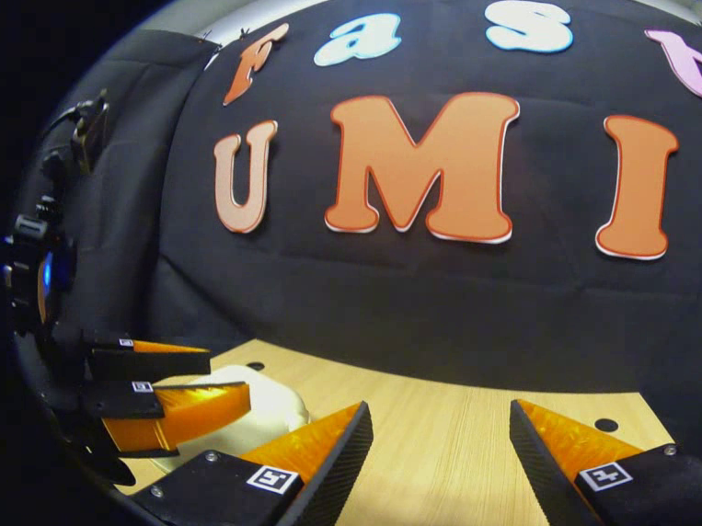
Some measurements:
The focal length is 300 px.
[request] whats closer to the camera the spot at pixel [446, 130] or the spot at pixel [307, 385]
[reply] spot at pixel [446, 130]
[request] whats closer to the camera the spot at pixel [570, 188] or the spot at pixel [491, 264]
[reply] spot at pixel [570, 188]
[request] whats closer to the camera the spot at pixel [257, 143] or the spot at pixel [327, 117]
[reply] spot at pixel [327, 117]
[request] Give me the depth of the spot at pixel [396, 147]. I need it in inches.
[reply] 19.8
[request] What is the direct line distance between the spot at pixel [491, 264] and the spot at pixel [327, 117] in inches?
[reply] 18.8
